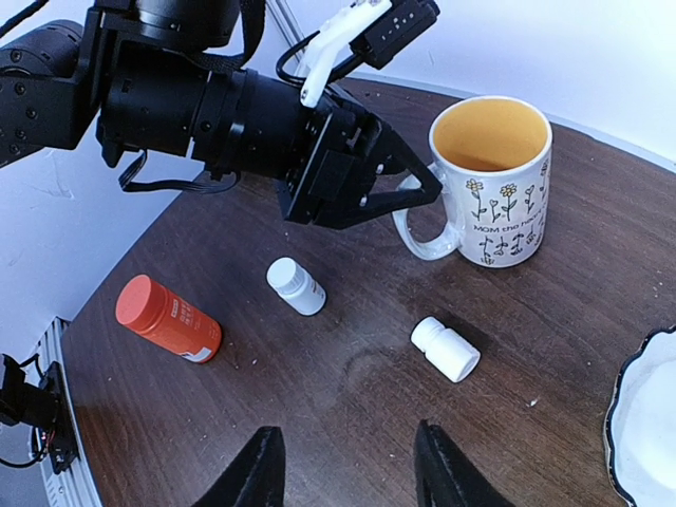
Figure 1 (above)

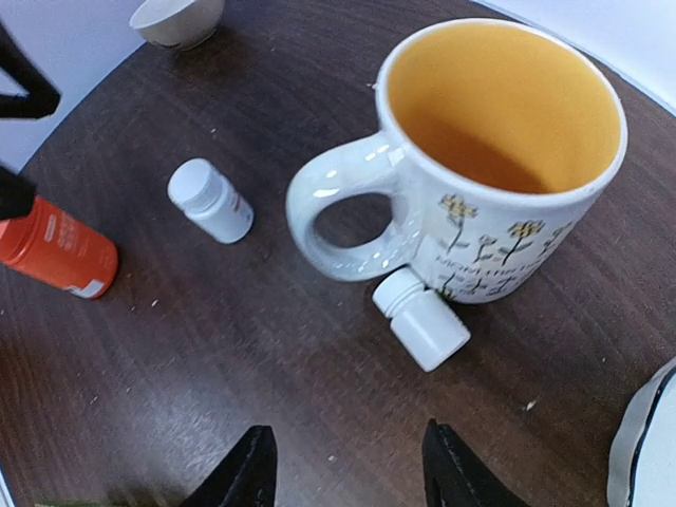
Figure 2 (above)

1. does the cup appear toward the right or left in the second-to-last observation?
Right
